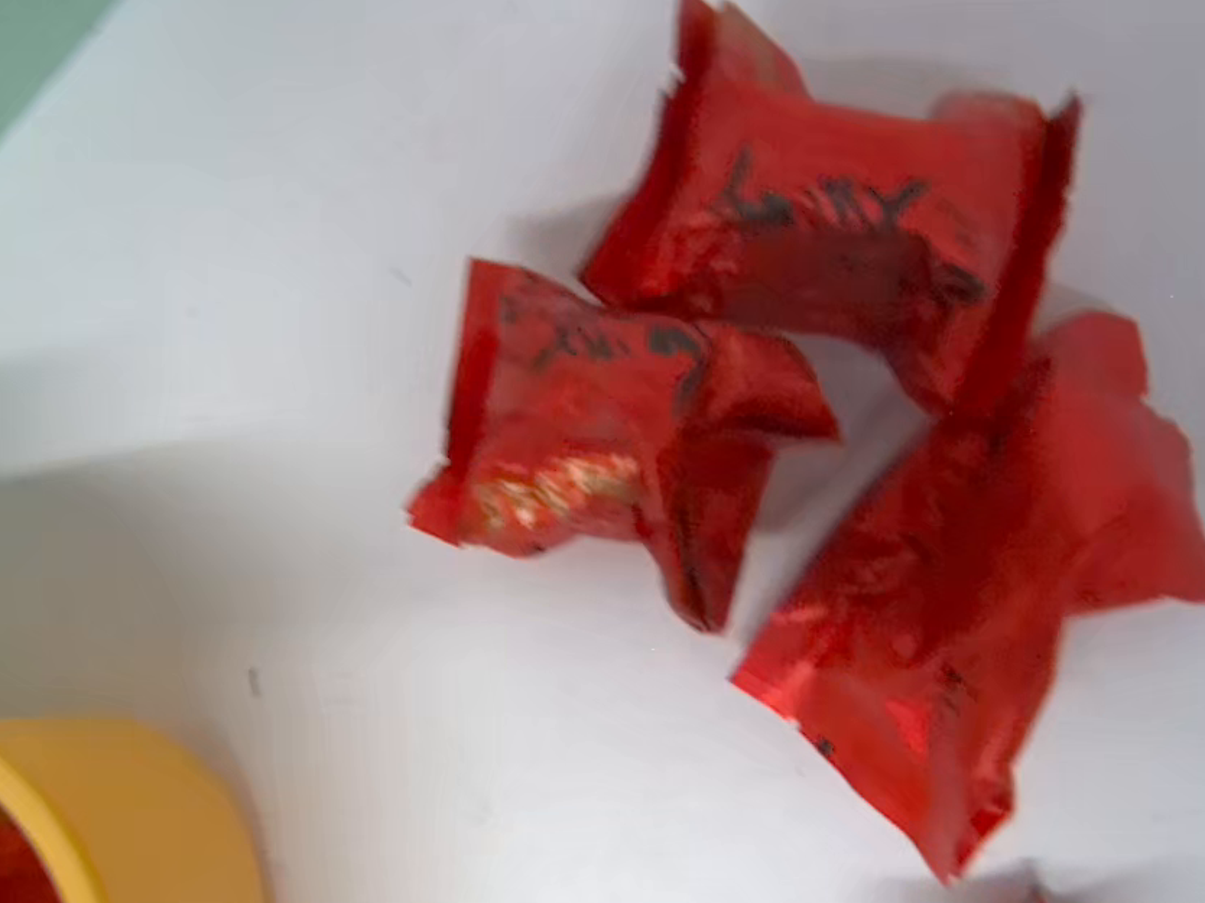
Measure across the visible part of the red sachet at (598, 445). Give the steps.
Actual span: about 6.0 cm
Edge pixels: (451, 406), (762, 489)
Apparent span = sqrt((762 - 451)^2 + (489 - 406)^2) = 322 px
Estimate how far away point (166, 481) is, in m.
0.228
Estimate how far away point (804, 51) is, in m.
0.203
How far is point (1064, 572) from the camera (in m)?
0.153
